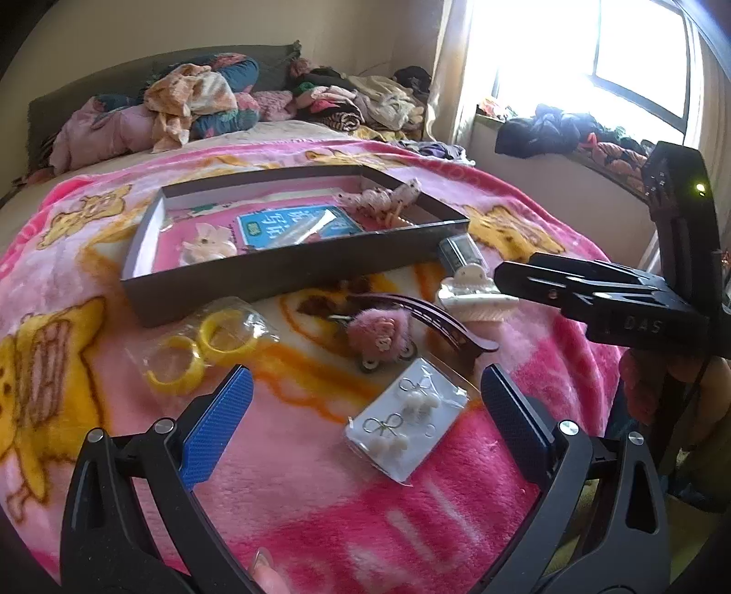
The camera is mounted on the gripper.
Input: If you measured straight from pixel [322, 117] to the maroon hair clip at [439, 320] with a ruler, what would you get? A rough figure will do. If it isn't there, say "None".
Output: The maroon hair clip at [439, 320] lies at a distance from pixel [322, 117] of about 1.68 meters.
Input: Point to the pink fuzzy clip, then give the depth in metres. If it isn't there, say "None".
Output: [377, 334], 0.15 meters
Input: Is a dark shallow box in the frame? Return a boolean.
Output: True
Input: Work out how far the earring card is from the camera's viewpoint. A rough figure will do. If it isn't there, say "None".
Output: The earring card is at a depth of 0.13 meters.
